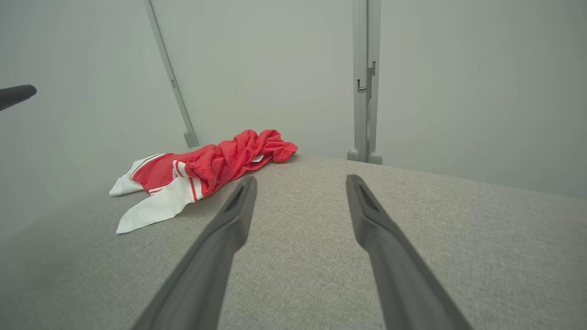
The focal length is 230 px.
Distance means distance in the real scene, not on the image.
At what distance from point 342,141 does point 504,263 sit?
536 millimetres

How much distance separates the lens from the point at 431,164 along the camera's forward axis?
57.7cm

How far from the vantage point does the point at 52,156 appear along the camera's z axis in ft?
2.60

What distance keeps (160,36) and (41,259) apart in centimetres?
101.0

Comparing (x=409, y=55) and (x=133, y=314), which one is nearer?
(x=133, y=314)

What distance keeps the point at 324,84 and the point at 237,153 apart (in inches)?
14.82

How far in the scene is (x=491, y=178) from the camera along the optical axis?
0.51 meters

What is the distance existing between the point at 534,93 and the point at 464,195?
334 mm

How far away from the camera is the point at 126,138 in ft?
3.22

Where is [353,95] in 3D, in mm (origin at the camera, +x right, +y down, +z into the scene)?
(165, -188, 612)

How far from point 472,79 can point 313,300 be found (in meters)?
0.53

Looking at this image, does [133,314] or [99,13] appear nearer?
[133,314]

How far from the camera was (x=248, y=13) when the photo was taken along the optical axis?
685mm

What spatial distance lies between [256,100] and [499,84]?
0.67 m

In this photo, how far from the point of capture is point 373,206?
0.09m

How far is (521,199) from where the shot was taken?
248 mm

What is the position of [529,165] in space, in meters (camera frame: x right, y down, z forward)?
(0.496, 0.000, 0.453)

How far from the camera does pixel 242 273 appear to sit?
8.21 inches

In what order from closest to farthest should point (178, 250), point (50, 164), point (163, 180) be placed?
point (178, 250)
point (163, 180)
point (50, 164)

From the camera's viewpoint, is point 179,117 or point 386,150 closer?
point 386,150

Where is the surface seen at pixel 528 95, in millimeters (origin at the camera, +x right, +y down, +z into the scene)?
(450, -134, 412)

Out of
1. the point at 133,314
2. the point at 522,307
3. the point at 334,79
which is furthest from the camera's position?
the point at 334,79

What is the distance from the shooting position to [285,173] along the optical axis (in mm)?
370
